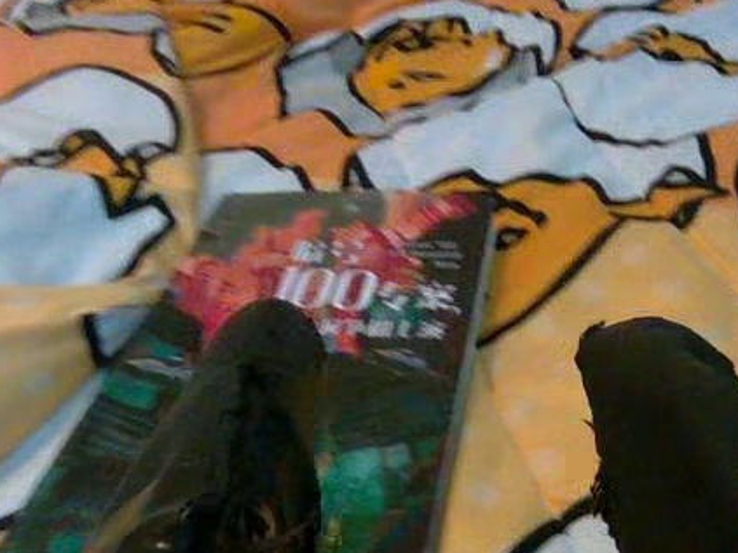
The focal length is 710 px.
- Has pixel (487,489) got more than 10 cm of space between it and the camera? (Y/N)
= Y
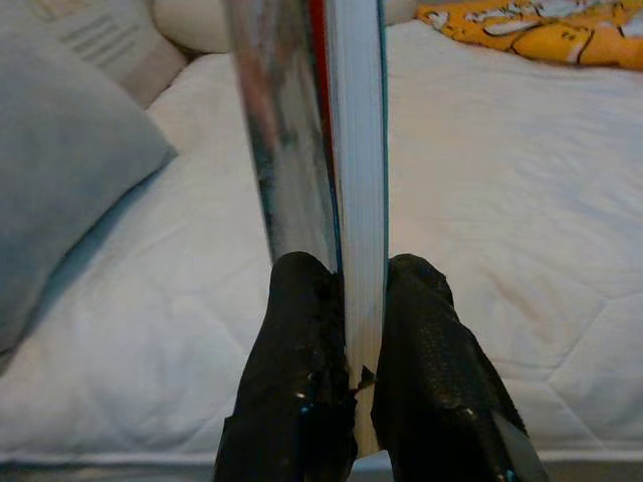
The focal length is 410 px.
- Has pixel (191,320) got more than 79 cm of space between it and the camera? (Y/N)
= N
